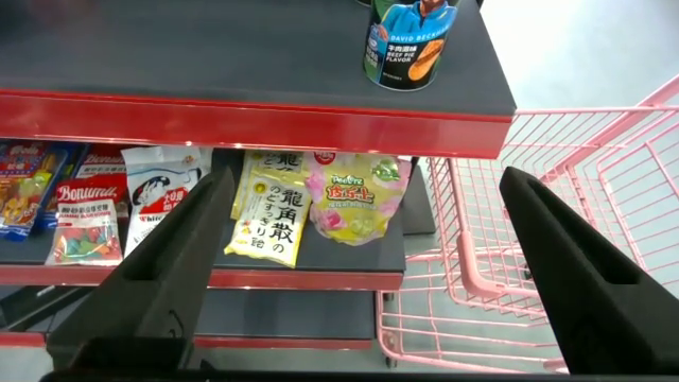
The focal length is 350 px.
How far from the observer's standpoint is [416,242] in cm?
125.6

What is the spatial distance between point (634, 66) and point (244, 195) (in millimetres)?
2567

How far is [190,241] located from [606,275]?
0.103 m

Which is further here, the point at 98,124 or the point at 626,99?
the point at 626,99

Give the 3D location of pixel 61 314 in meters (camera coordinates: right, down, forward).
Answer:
(-0.754, 0.337, 0.950)

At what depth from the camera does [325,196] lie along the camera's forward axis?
595mm

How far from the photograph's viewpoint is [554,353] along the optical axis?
3.399 feet

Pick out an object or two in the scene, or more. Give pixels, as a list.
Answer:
- pink wire cart (483, 287)

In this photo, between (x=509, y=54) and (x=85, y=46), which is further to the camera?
(x=509, y=54)

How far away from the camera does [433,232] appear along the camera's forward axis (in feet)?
4.173

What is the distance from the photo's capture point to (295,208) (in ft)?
2.236

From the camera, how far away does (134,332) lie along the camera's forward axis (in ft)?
0.212

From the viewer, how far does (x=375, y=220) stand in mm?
616

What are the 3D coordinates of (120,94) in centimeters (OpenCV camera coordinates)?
(-17.2, -7.7, 27.6)

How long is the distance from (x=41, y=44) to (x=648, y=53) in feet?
9.801

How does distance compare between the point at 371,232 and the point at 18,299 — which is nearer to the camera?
the point at 371,232

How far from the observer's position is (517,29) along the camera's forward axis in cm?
216.1
